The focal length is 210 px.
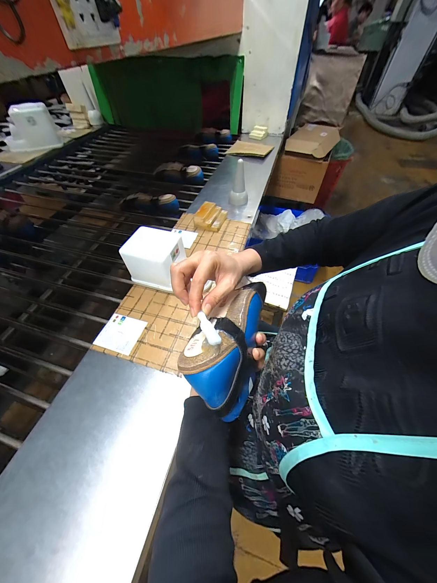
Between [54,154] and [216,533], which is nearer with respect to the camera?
[216,533]

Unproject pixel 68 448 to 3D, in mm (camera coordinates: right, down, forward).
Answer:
(-235, 246, 324)

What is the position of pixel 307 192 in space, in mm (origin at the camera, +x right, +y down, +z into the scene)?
(618, -683, 1427)

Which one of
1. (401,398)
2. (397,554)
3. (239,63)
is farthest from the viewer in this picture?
(239,63)

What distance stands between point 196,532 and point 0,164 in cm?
158.9

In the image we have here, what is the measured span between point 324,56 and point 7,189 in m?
2.435

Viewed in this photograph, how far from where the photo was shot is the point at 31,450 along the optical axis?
0.323 m

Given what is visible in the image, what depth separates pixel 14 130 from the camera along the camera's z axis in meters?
1.034

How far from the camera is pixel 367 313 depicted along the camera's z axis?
0.493 ft

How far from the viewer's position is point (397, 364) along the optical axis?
120 mm

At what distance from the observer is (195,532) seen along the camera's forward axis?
7.32 inches

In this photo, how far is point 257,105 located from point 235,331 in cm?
139.6

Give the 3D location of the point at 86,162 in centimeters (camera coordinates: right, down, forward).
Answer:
(-76.2, -74.0, 118.4)

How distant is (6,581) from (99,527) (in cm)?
10.8

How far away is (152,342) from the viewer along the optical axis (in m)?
0.419

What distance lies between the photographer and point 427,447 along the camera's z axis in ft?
0.315

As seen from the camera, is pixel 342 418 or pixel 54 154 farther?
pixel 54 154

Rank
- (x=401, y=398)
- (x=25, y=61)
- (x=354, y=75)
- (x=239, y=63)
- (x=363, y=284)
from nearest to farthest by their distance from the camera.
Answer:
(x=401, y=398)
(x=363, y=284)
(x=25, y=61)
(x=239, y=63)
(x=354, y=75)

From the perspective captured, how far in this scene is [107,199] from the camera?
100.7 centimetres

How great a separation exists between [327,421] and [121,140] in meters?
1.730

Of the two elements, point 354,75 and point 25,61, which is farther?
point 354,75

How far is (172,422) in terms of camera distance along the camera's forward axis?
337 millimetres

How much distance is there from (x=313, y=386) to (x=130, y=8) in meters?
0.714
